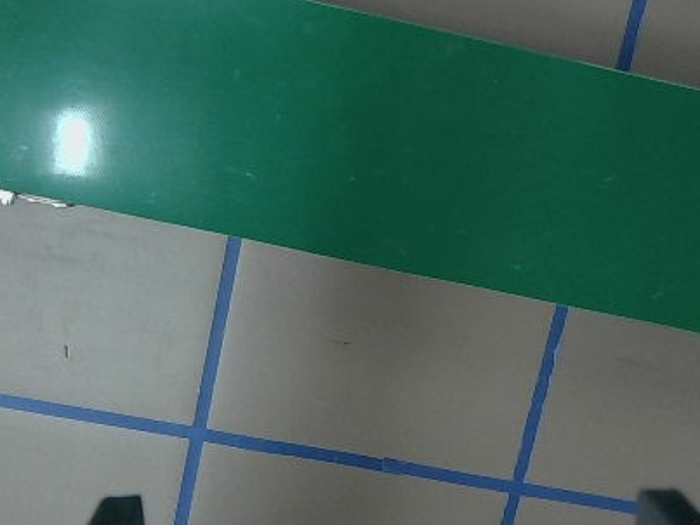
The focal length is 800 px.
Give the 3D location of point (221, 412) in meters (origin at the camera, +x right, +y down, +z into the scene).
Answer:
(-0.093, 0.109, 0.589)

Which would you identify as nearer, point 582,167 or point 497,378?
point 582,167

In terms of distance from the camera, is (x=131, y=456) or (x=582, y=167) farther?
(x=131, y=456)

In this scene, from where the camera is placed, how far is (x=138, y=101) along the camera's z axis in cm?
47.3

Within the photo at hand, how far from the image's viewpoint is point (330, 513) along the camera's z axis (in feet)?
2.000

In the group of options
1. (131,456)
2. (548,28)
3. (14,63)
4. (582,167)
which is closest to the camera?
(14,63)

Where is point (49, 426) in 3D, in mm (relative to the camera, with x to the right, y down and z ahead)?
(-217, 119, 582)

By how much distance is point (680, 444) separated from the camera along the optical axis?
0.617 m

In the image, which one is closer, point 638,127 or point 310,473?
point 638,127

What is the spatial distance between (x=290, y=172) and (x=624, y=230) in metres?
0.210

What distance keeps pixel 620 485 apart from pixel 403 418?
0.174 m

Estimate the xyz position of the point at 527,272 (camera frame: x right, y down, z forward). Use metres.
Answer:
(0.110, 0.006, 0.506)

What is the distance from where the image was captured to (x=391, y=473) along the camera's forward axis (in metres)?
0.606

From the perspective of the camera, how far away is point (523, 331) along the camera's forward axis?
59.1cm

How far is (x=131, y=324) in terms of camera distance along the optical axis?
571 millimetres

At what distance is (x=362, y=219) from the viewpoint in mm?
494

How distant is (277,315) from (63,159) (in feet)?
0.610

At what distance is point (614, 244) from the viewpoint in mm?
506

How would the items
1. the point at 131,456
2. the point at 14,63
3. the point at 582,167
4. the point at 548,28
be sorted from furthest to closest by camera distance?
1. the point at 131,456
2. the point at 548,28
3. the point at 582,167
4. the point at 14,63

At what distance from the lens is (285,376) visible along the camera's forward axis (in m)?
0.586

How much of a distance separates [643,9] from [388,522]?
1.353ft

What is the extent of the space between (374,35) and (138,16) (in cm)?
14.0

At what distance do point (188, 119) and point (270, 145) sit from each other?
0.051 metres
